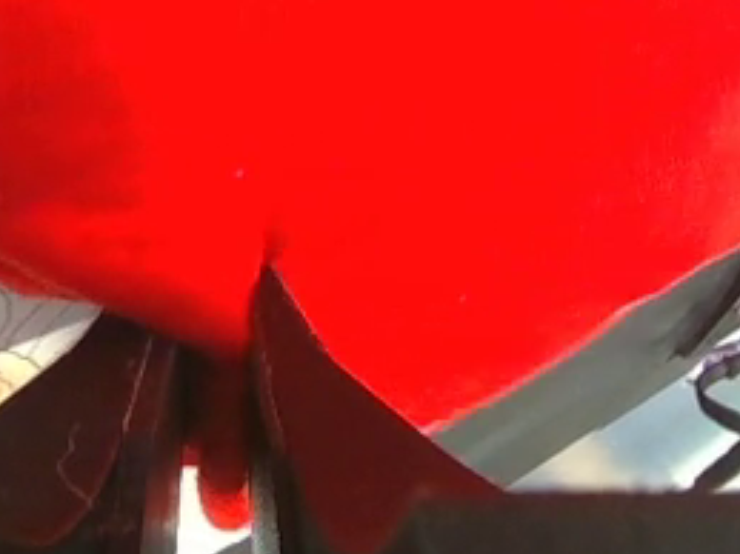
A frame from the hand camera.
How far does the camera sit from pixel (90,267) (cm)? Roughly is fine. Answer in a sentence. -> Pixel (90,267) lies at roughly 11 centimeters from the camera.
Which one is deeper in the image, pixel (567,415) or pixel (32,195)? Answer in a sentence. -> Seen from the camera, of pixel (32,195) and pixel (567,415) the further one is pixel (567,415).
Check if pixel (655,181) is closer to camera than pixel (601,124). Reply YES or NO. -> NO.
